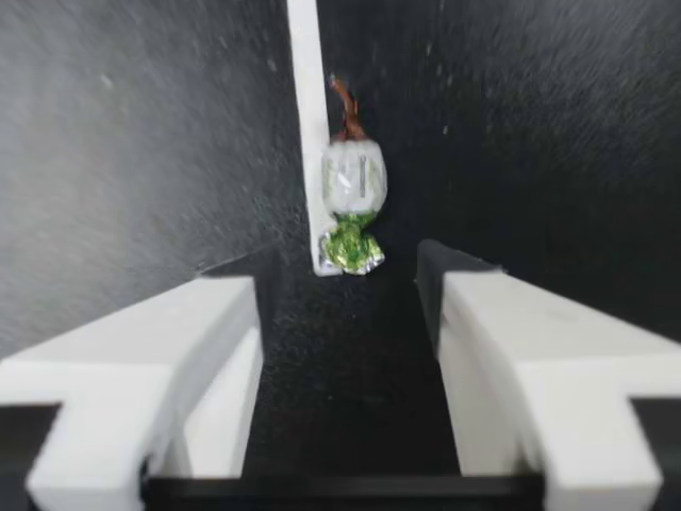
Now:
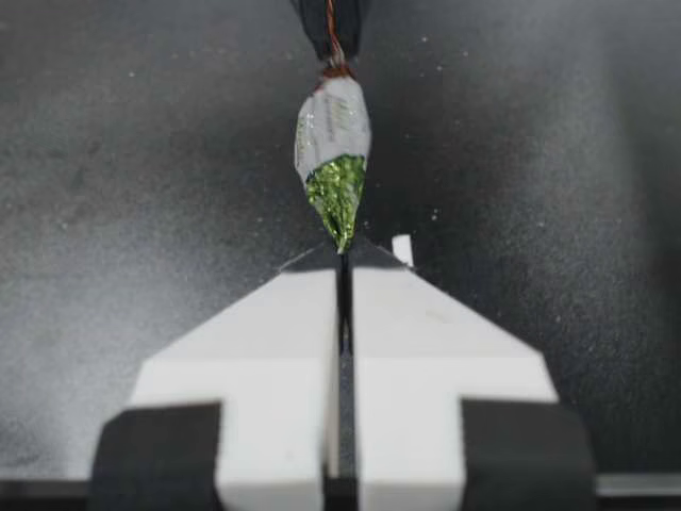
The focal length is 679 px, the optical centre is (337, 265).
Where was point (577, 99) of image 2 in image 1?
out of view
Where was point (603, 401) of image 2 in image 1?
[596, 116]
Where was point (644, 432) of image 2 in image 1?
[650, 161]
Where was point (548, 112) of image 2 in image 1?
out of view
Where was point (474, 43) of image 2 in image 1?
out of view
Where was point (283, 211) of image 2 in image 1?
out of view
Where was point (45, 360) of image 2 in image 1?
out of view
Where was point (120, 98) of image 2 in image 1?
out of view
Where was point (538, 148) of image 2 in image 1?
out of view
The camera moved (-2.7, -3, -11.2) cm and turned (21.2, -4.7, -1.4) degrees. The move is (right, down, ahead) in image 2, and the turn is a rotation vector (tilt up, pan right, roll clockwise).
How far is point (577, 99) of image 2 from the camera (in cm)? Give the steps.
Match in image 1: out of view, so can't triangulate
Depth ~ 38.5 cm
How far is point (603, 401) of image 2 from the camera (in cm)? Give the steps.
Match in image 1: (596, 116)
Lens distortion: small
Corrected for the turn = (596, 116) rotated by (-21.2, 4.7, 1.4) degrees = (660, 377)
Parallax in x = 660 - 603 = 57 px
Pixels from centre = 660 - 337 = 323 px
Depth = (focal length * move right - pixels from centre * move ahead) / parallax = (679 * (-2.7) - 323 * (-11.2)) / 57 = (-1833.3 - (-3617.6)) / 57 = 1784.3 / 57 = 31.3 cm
